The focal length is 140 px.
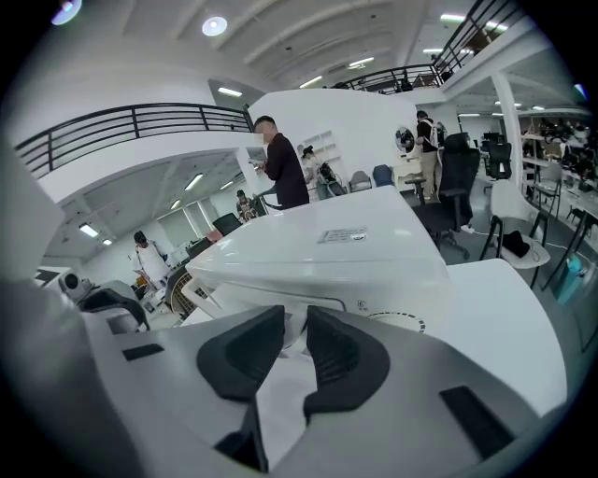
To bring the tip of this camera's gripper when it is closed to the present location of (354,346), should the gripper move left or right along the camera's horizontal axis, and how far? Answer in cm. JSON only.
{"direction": "right", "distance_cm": 3.5}

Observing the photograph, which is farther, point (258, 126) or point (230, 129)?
point (230, 129)

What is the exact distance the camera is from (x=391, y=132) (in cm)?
218.3

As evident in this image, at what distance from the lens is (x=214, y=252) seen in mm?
229

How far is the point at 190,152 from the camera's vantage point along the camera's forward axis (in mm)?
1975

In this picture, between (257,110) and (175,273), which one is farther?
(257,110)

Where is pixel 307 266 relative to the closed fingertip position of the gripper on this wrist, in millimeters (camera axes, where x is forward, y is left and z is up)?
(2, -14, 29)

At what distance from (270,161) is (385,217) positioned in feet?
4.066

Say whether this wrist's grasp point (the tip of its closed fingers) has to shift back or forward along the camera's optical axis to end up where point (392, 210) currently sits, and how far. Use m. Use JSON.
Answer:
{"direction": "forward", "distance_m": 0.034}

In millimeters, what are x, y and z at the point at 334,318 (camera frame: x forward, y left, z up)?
(81, -23, -53)

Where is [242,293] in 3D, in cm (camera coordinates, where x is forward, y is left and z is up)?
(14.4, 6.3, -6.4)

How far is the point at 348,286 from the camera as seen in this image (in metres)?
0.082

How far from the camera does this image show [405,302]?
67 millimetres

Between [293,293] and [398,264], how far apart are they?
87mm

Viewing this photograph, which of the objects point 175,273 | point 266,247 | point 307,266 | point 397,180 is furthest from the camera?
point 397,180

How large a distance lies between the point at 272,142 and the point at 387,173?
2624 millimetres

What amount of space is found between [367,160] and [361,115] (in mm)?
976

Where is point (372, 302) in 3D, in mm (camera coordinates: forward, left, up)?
(77, -46, -42)

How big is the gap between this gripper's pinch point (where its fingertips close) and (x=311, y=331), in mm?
28

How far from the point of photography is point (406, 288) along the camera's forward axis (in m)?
0.065

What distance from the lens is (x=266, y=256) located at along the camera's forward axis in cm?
14.8

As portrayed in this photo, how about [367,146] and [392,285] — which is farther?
[367,146]

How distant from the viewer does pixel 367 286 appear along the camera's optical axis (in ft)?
0.249

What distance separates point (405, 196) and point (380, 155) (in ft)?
3.368

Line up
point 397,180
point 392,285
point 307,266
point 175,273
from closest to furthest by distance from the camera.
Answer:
1. point 392,285
2. point 307,266
3. point 175,273
4. point 397,180

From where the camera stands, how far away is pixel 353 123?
7.772ft

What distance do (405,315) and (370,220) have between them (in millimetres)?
96
